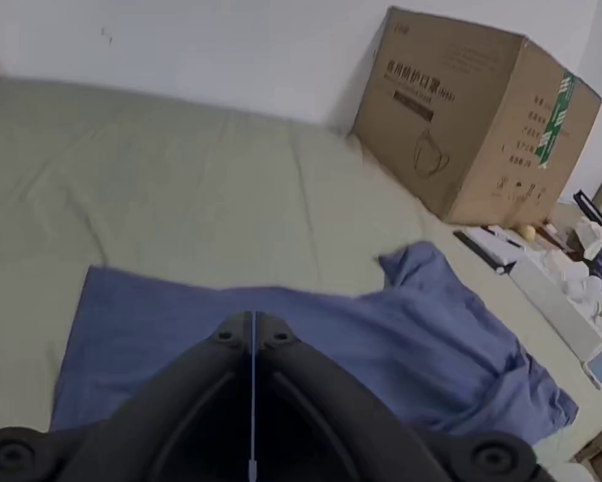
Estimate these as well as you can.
Prompt: At what distance from the camera does the surface at (510,60) appear?
[A] 41.8 cm [B] 63.6 cm [C] 147.2 cm [D] 96.8 cm
Response: [B]

Prompt: I'm trying to figure out if the surface at (388,148) or the surface at (428,219) is closer to the camera. Which?
[A] the surface at (388,148) [B] the surface at (428,219)
Response: [B]

Prompt: From the camera's viewpoint, is the surface at (376,11) closer in than the surface at (444,250)?
[A] Yes [B] No
Response: [B]

